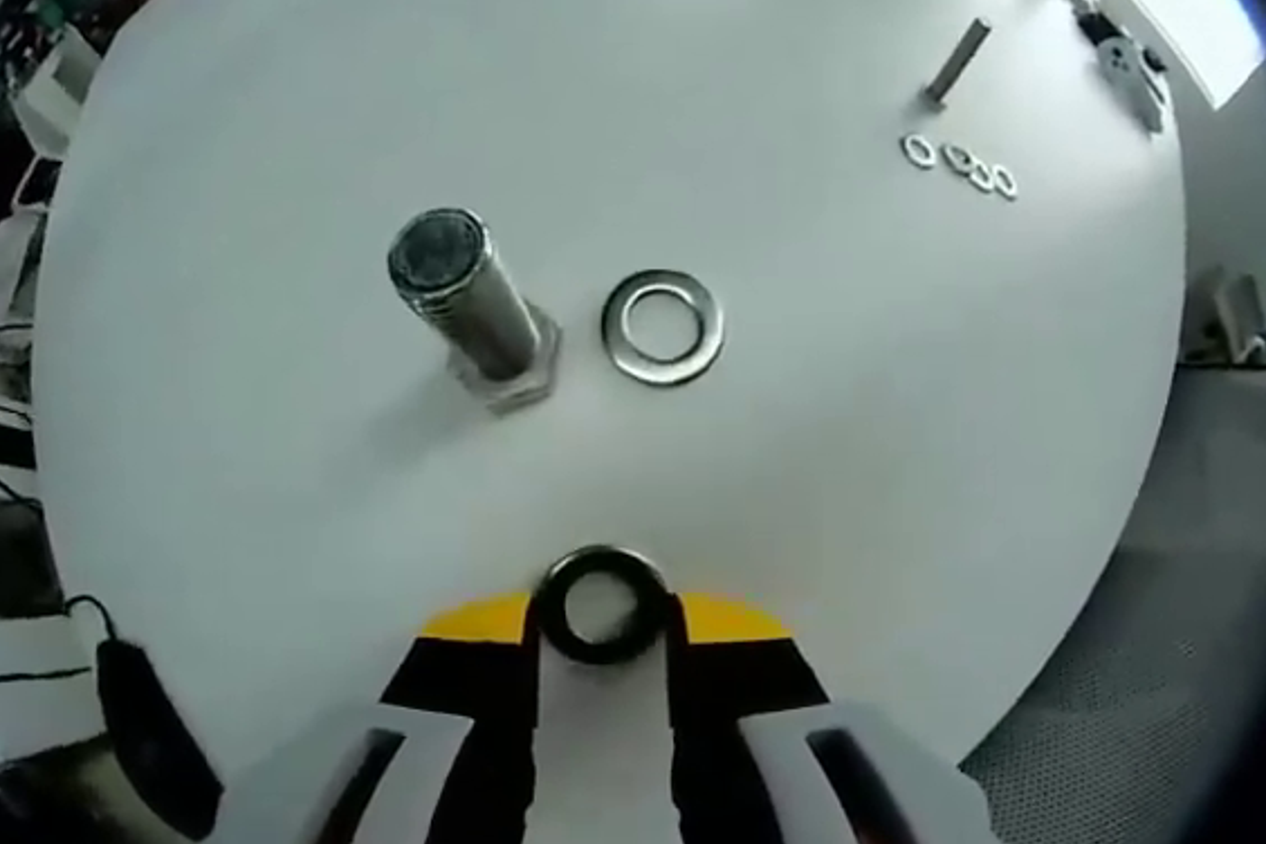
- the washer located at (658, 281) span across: 3.7 centimeters
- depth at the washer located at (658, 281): 14.5 centimeters
